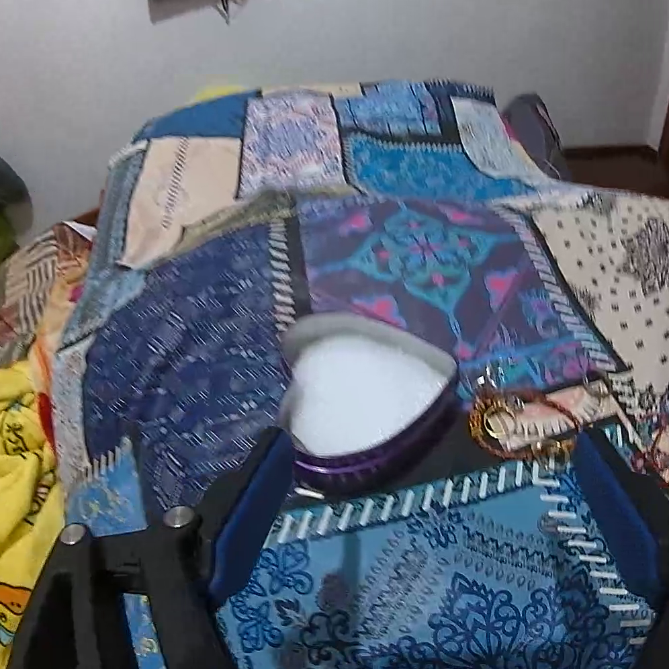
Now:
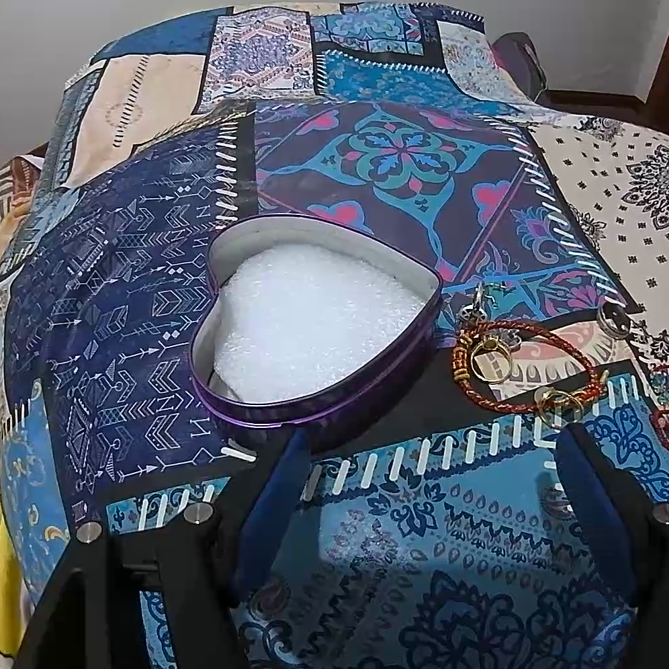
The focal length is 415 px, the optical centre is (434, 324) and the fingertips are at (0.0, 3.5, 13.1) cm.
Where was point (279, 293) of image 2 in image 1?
[336, 374]
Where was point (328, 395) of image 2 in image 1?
[377, 449]
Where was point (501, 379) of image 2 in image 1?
[508, 434]
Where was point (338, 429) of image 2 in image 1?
[385, 473]
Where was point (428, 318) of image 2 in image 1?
[451, 388]
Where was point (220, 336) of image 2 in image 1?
[295, 408]
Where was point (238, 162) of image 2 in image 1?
[290, 260]
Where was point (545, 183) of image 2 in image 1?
[547, 266]
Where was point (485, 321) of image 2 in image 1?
[495, 391]
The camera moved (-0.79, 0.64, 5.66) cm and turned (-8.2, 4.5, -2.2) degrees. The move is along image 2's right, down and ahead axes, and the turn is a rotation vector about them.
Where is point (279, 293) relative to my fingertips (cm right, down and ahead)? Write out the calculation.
Match in image 1: (336, 374)
Lens distortion: too large to triangulate
Estimated depth ≈ 16.1 cm
Right of the camera ≈ -6.3 cm
Down from the camera ≈ -1.2 cm
Offset = (right, down, depth) - fingertips = (-6.3, -1.2, 16.1) - (0.0, 3.5, 13.1) = (-6.3, -4.7, 3.0) cm
Between the fingers? no
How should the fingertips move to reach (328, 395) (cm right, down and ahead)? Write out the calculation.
Match in image 1: (377, 449)
Lens distortion: small
Without the rotation = (377, 449) rotated by (8.2, -4.5, 2.2) degrees = (342, 385)
Shift in x = 342 - 328 = 14 px
Pixels from centre = 342 - 434 = -92 px
Depth = (focal length × move right - pixels from centre × move ahead) / shift = (415 × (-0.79) - (-92) × 5.66) / 14 = (-327.85 - (-520.72)) / 14 = 192.87 / 14 = 13.8 cm
Right of the camera ≈ -3.7 cm
Down from the camera ≈ 2.5 cm
Offset = (right, down, depth) - fingertips = (-3.7, 2.5, 13.8) - (0.0, 3.5, 13.1) = (-3.7, -1.0, 0.7) cm
Between the fingers? maybe
